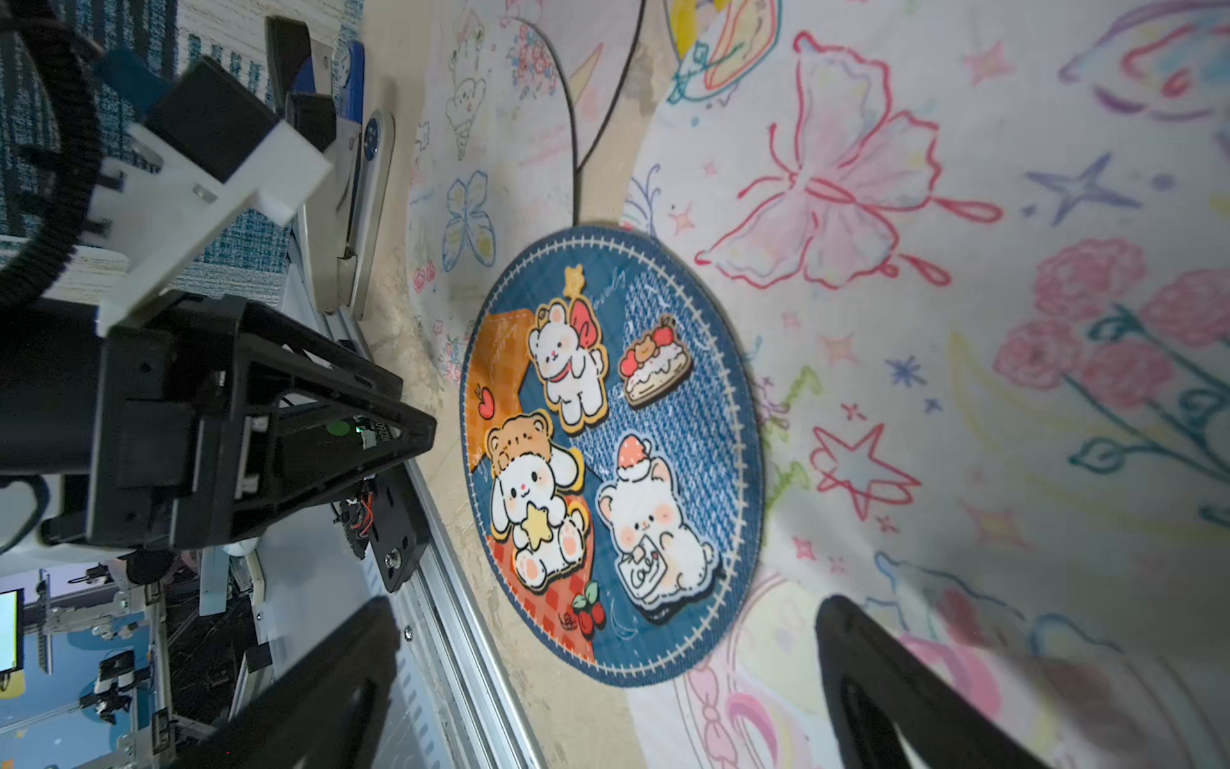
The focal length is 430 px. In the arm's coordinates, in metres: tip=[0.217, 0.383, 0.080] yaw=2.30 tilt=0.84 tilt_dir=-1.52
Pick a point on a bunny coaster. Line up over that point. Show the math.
Bunny coaster: pixel (612, 463)
Going straight down, the gripper lands at: (740, 548)
Offset right in the image ≈ -0.057 m
Offset up in the image ≈ 0.020 m
Image right, in the arm's axes = (cos(yaw), sin(yaw)) = (cos(2.30), sin(2.30)) = (-0.666, 0.746)
Image up, in the arm's axes = (-sin(yaw), cos(yaw)) = (-0.746, -0.666)
Move = offset right * image right + offset up * image up = -0.057 * (-0.666, 0.746) + 0.020 * (-0.746, -0.666) = (0.023, -0.056) m
Target = tip + move = (0.217, 0.383) + (0.023, -0.056) = (0.240, 0.327) m
Distance to move = sqrt(0.023^2 + (-0.056)^2) = 0.061 m
Lined up before the move (within 0.02 m)? 0.061 >= 0.02, so no
